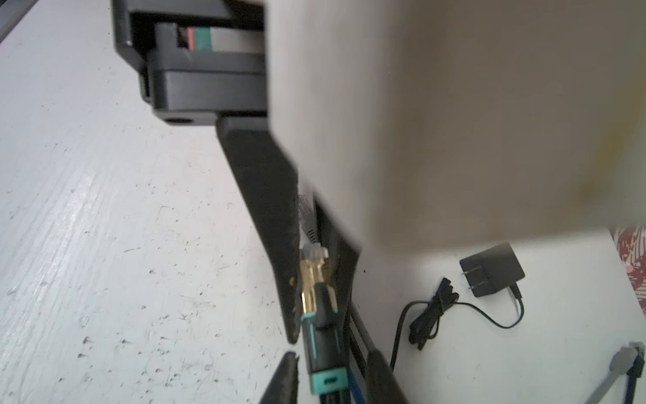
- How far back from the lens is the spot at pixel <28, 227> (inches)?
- The depth is 6.8 in.
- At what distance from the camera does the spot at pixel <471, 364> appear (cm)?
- Its depth is about 24.4 cm.
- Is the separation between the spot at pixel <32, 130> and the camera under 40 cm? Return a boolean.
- true
